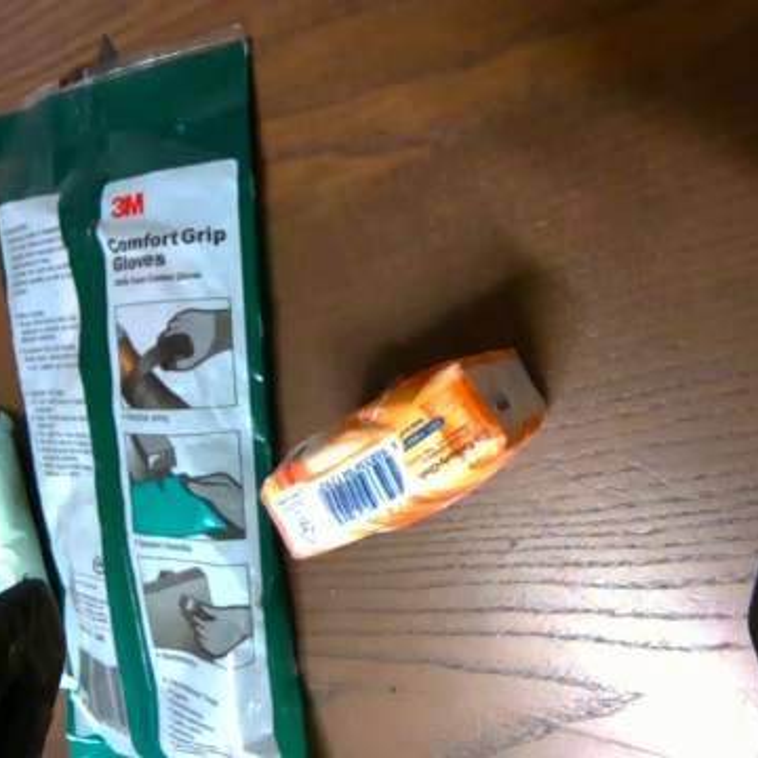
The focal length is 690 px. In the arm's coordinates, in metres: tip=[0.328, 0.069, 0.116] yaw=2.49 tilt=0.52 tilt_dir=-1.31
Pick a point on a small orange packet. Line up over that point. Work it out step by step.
Small orange packet: at (411, 451)
Spot straight below the gripper: (562, 444)
Gap right in the image ≈ -0.028 m
Gap up in the image ≈ 0.006 m
Image right, in the arm's axes = (cos(yaw), sin(yaw)) = (cos(2.49), sin(2.49)) = (-0.795, 0.606)
Image up, in the arm's axes = (-sin(yaw), cos(yaw)) = (-0.606, -0.795)
Move = gap right * image right + gap up * image up = -0.028 * (-0.795, 0.606) + 0.006 * (-0.606, -0.795) = (0.019, -0.022) m
Goal = tip + move = (0.328, 0.069) + (0.019, -0.022) = (0.347, 0.047) m
Distance to move = sqrt(0.019^2 + (-0.022)^2) = 0.029 m
Lined up to begin with (within 0.02 m)? 0.029 >= 0.02, so no
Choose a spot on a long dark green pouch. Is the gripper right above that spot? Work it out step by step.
Long dark green pouch: at (123, 148)
Spot straight below the gripper: (562, 444)
Gap right in the image ≈ -0.161 m
Gap up in the image ≈ 0.099 m
Image right, in the arm's axes = (cos(yaw), sin(yaw)) = (cos(2.49), sin(2.49)) = (-0.795, 0.606)
Image up, in the arm's axes = (-sin(yaw), cos(yaw)) = (-0.606, -0.795)
Move = gap right * image right + gap up * image up = -0.161 * (-0.795, 0.606) + 0.099 * (-0.606, -0.795) = (0.068, -0.176) m
Goal = tip + move = (0.328, 0.069) + (0.068, -0.176) = (0.396, -0.107) m
Distance to move = sqrt(0.068^2 + (-0.176)^2) = 0.189 m
Lined up (within 0.02 m)? 0.189 >= 0.02, so no
